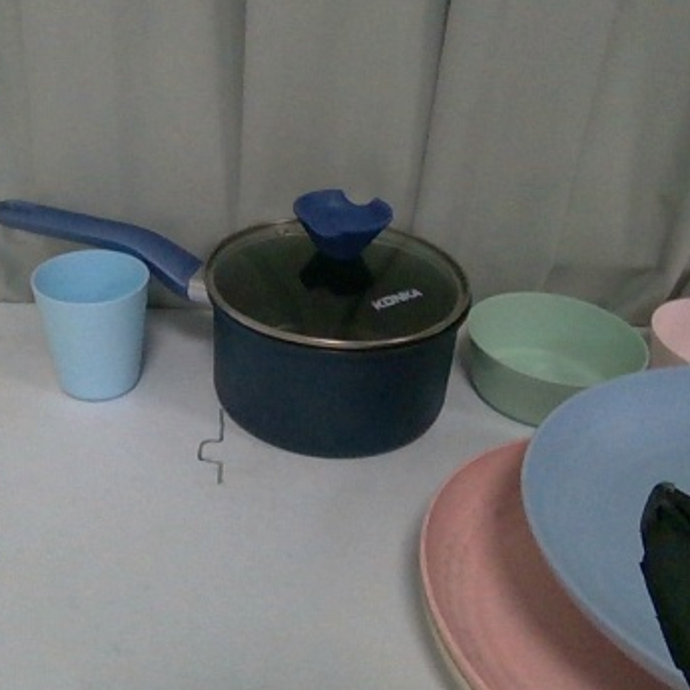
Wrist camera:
Measured against the light blue cup, does the pink plate at 545,679 sit left or right in the frame? Format: JSON
Answer:
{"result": "right"}
Judging by the image, which way, down or up, should the light blue cup go to reach the pink plate at 545,679? Format: JSON
Answer:
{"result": "down"}
With the gripper fingers opening to 2.8 centimeters, is the light blue cup too wide to fit between them? Format: JSON
Answer:
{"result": true}
